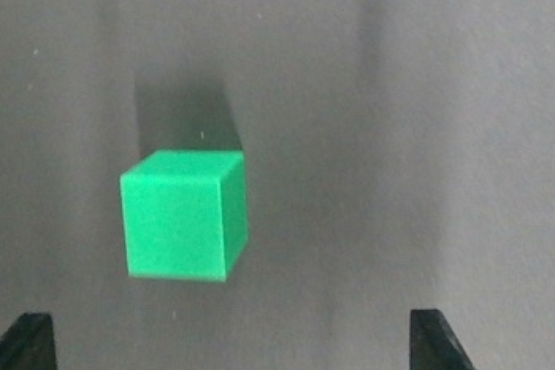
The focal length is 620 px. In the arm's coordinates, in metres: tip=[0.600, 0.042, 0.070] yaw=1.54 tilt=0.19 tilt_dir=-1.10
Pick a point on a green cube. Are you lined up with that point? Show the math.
Green cube: pixel (184, 196)
Where the gripper would land: (279, 246)
Error right in the picture ≈ -0.026 m
Error up in the picture ≈ 0.030 m
Picture right, in the arm's axes = (cos(yaw), sin(yaw)) = (cos(1.54), sin(1.54)) = (0.031, 1.000)
Picture up, in the arm's axes = (-sin(yaw), cos(yaw)) = (-1.000, 0.031)
Move = error right · picture right + error up · picture up = -0.026 · (0.031, 1.000) + 0.030 · (-1.000, 0.031) = (-0.031, -0.025) m
Target = tip + move = (0.600, 0.042) + (-0.031, -0.025) = (0.569, 0.017) m
Distance to move = √((-0.031)² + (-0.025)²) = 0.040 m
Lined up (within 0.02 m)? 0.040 ≥ 0.02, so no
